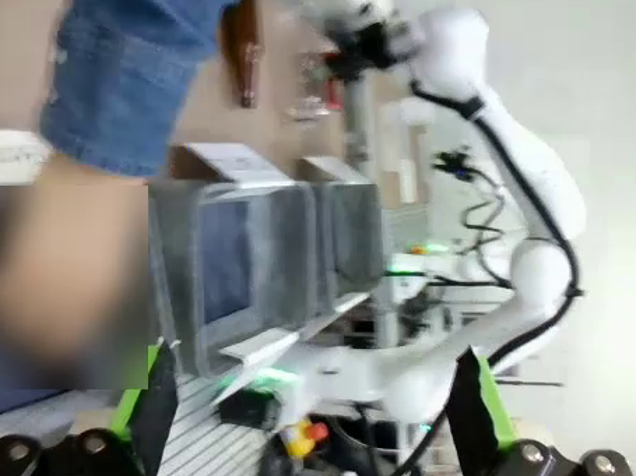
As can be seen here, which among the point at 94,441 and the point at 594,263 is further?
the point at 594,263

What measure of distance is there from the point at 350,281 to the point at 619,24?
11.273ft

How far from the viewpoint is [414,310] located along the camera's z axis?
7.787ft

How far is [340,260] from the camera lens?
3.617 ft

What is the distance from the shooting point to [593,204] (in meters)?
3.40

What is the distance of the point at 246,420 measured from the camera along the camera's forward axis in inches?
36.68

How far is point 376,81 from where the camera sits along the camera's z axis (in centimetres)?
206.1

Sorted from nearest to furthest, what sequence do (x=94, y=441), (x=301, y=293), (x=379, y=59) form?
(x=94, y=441)
(x=301, y=293)
(x=379, y=59)

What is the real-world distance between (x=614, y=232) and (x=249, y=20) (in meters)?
3.52

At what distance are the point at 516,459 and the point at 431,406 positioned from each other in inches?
33.38

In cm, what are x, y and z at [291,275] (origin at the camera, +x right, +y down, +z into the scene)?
(-4.1, 5.9, 78.4)

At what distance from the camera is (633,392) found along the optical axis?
333.9cm

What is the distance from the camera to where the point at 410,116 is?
244.4 cm

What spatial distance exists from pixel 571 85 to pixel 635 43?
2.117 ft

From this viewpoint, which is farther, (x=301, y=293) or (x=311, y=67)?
(x=311, y=67)

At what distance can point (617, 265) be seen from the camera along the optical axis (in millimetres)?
3357

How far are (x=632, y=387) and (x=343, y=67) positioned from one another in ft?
12.19

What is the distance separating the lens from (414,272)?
6.930ft

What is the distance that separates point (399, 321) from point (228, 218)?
1.58 m

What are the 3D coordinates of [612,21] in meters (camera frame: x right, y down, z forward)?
(2.247, -1.608, 3.119)

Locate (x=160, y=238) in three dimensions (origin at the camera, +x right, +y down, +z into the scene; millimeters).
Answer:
(-167, 0, 519)

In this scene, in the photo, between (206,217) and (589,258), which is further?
(589,258)

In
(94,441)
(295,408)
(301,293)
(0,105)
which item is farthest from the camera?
(295,408)
